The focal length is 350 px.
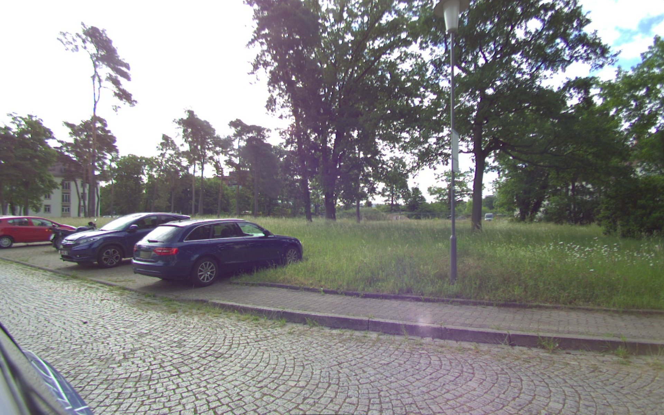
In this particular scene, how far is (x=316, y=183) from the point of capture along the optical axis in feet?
123

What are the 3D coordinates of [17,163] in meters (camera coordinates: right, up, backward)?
(-44.53, 6.07, -49.58)

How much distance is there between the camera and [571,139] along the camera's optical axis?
19.2 meters

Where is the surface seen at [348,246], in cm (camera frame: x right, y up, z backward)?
(71, -125, -1116)

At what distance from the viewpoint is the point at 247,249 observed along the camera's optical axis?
27.8 ft

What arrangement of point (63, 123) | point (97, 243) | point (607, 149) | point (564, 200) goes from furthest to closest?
1. point (63, 123)
2. point (564, 200)
3. point (607, 149)
4. point (97, 243)

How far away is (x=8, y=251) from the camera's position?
587 inches

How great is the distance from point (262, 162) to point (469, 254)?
5880 cm

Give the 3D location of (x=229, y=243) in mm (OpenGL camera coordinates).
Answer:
(-2292, -858, -8104)

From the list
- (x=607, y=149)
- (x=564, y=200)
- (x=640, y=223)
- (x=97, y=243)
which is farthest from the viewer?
(x=564, y=200)

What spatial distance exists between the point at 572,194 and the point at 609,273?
132 ft

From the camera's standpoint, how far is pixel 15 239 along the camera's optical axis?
16.4 m

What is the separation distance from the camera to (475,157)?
70.1ft

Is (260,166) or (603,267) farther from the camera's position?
(260,166)

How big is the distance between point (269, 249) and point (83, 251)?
17.8 feet

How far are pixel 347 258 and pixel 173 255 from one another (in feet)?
13.1

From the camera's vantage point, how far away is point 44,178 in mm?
58487

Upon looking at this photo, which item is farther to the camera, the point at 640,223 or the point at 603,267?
the point at 640,223

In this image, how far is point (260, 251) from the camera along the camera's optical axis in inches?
349

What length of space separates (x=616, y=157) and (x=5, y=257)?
28.9 metres

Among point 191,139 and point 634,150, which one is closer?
point 634,150

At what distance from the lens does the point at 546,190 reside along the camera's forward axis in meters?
39.3

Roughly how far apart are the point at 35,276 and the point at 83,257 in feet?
3.70
